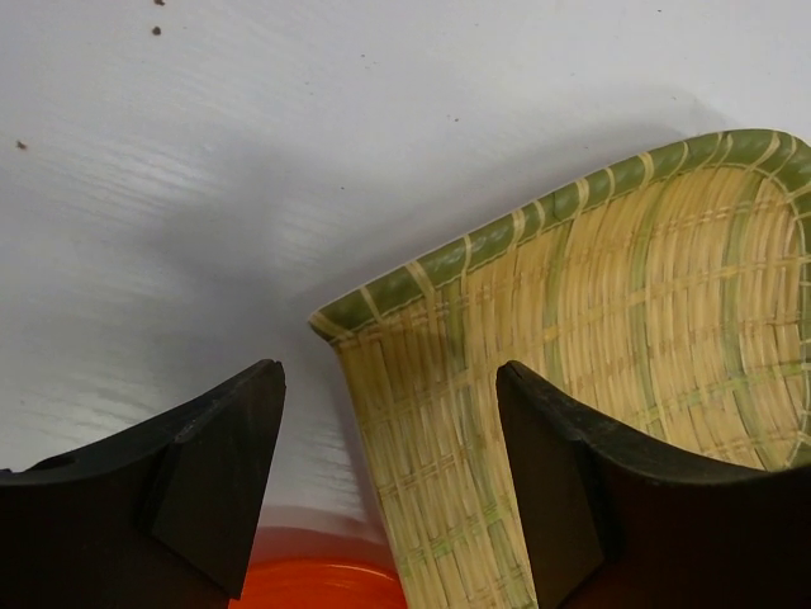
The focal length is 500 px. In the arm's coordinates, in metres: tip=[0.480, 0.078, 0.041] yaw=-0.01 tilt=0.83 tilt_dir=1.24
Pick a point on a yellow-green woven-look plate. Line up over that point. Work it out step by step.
Yellow-green woven-look plate: pixel (649, 284)
Where the gripper would land: (389, 366)
Gap right in the image ~ 0.111 m
Gap up in the image ~ 0.021 m
Image right, in the arm's axes = (cos(yaw), sin(yaw)) = (cos(-0.01), sin(-0.01)) = (1.000, -0.010)
Image up, in the arm's axes = (-sin(yaw), cos(yaw)) = (0.010, 1.000)
Move = gap right * image right + gap up * image up = 0.111 * (1.000, -0.010) + 0.021 * (0.010, 1.000) = (0.111, 0.020) m
New position = tip + move = (0.480, 0.078) + (0.111, 0.020) = (0.591, 0.098) m
Distance to move = sqrt(0.111**2 + 0.020**2) = 0.113 m
Lined up before the move (within 0.02 m)? 0.113 >= 0.02, so no
